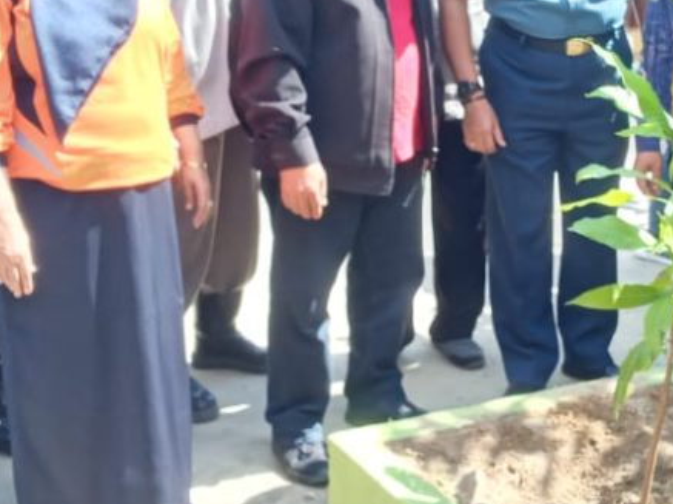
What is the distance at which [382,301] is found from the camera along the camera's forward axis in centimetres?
382

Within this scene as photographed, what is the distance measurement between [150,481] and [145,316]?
0.40 meters

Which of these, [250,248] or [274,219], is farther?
[250,248]

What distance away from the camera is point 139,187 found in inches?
124

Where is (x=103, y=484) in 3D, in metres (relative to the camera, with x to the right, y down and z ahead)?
(-0.55, 0.55, 3.25)

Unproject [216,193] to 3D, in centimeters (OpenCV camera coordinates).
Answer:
(-37, -18, 422)

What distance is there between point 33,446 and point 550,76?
1737 mm

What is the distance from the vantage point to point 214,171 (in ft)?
13.7

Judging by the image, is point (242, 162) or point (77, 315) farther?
point (242, 162)

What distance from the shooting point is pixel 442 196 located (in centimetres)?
449

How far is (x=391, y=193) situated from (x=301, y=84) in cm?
45

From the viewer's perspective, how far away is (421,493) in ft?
9.31

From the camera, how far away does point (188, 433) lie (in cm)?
335

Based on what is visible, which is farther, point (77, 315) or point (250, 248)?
point (250, 248)

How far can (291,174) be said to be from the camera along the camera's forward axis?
3434 millimetres

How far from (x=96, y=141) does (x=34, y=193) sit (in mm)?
185

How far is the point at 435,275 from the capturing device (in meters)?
4.63

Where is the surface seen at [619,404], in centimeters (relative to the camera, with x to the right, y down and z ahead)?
(62, 34, 287)

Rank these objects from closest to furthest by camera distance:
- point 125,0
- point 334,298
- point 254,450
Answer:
point 125,0 → point 254,450 → point 334,298

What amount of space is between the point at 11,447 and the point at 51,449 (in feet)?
1.41

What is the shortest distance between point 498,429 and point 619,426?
32cm

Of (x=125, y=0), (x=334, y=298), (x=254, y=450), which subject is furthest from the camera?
(x=334, y=298)

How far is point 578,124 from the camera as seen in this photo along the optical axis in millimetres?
3843
